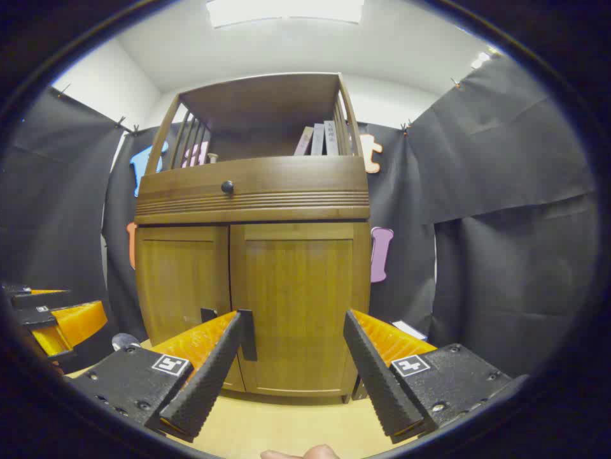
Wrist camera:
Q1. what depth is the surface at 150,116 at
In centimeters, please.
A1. 96.2 cm or so.

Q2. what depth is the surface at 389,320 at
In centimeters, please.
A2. 99.7 cm or so.

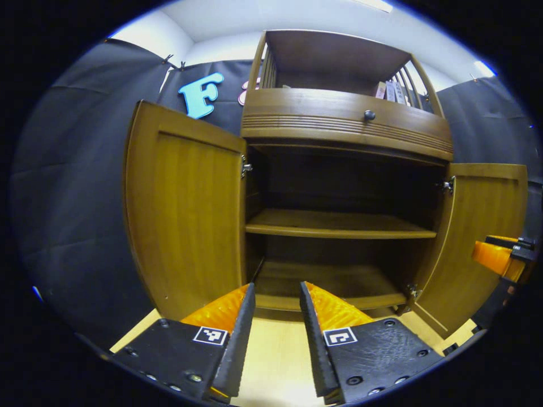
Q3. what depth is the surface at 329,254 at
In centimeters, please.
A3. 76.1 cm or so.

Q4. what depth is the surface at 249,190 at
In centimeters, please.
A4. 45.1 cm or so.

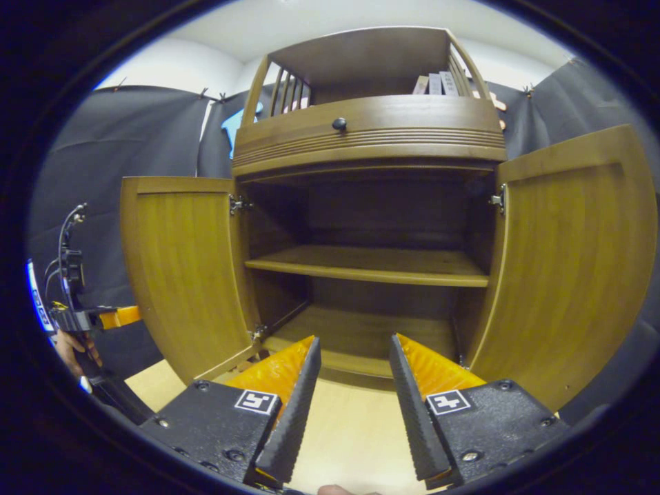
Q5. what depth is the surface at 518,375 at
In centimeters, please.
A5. 15.0 cm or so.

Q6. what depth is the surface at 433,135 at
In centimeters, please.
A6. 29.1 cm or so.

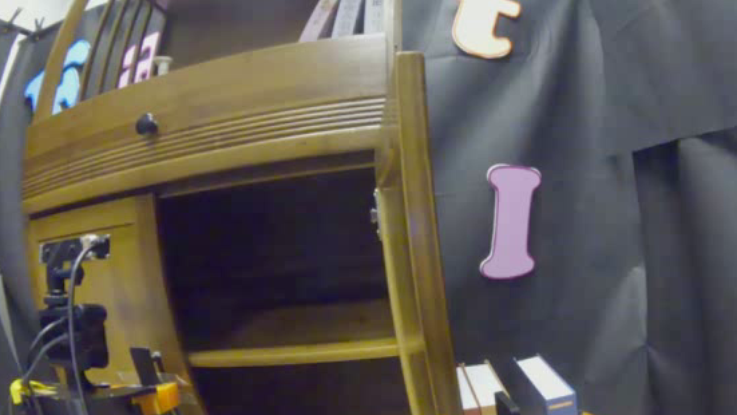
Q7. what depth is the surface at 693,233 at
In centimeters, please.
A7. 64.4 cm or so.

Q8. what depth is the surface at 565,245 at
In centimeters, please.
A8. 104.2 cm or so.

